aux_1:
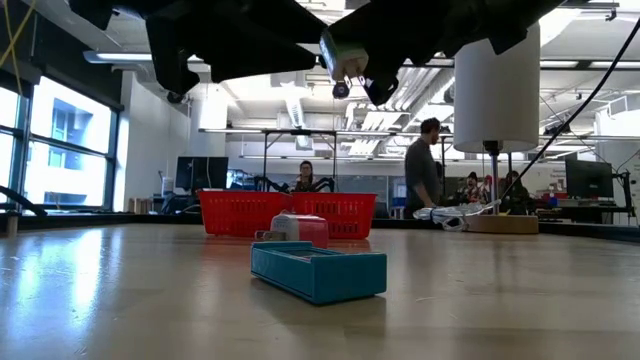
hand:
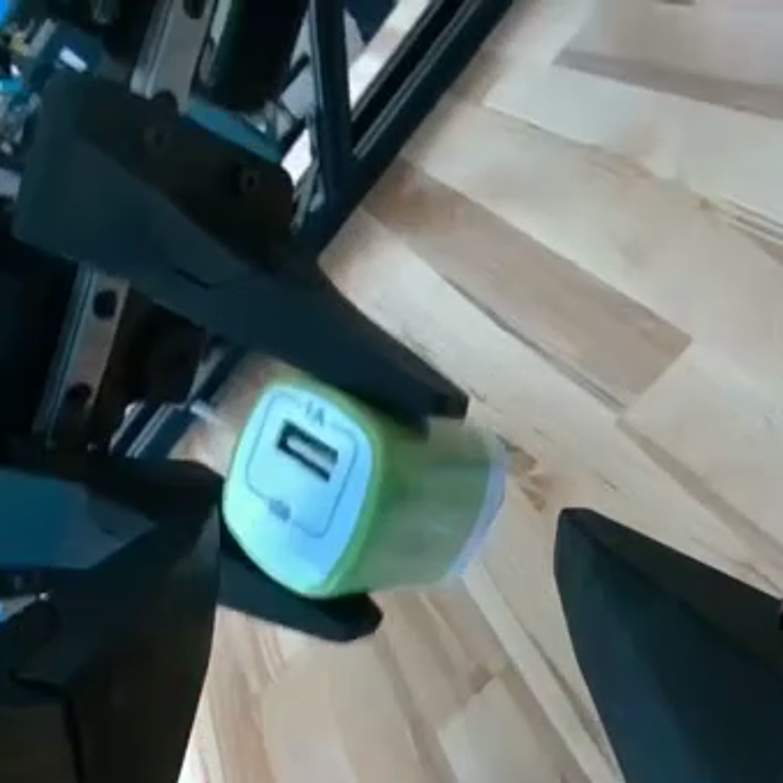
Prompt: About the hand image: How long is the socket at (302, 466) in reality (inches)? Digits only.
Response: 1.6

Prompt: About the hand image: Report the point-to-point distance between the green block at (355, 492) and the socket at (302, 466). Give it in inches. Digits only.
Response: 0.4

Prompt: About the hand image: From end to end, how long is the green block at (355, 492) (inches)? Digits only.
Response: 1.6

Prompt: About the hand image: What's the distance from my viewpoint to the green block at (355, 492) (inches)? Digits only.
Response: 4.0

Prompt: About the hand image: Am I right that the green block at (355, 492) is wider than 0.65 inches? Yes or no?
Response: yes

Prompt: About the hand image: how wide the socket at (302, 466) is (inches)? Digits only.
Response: 1.1

